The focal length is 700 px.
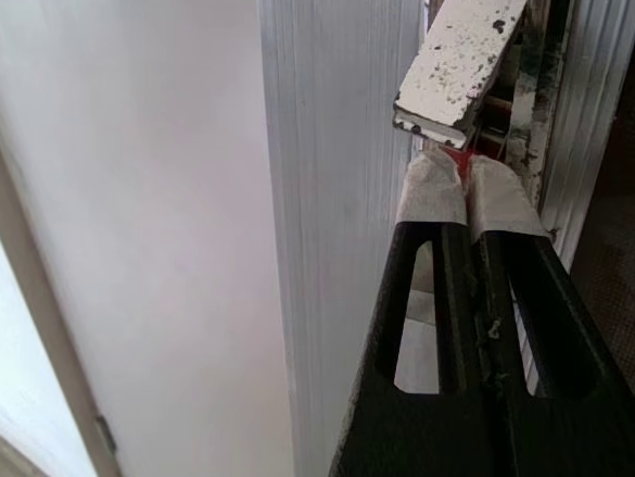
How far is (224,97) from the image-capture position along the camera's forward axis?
49.6cm

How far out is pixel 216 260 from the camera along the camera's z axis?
628 mm

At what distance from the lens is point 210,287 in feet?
2.163

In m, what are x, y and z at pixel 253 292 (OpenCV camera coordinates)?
(-0.053, 0.046, 0.617)

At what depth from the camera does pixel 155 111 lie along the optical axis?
1.831 feet

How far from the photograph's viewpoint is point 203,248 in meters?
0.628

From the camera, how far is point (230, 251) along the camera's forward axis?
60.4cm

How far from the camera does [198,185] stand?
578 millimetres

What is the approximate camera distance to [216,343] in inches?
28.48

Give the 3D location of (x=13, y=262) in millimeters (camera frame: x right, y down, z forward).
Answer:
(-373, 28, 925)

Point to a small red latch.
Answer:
(464, 158)
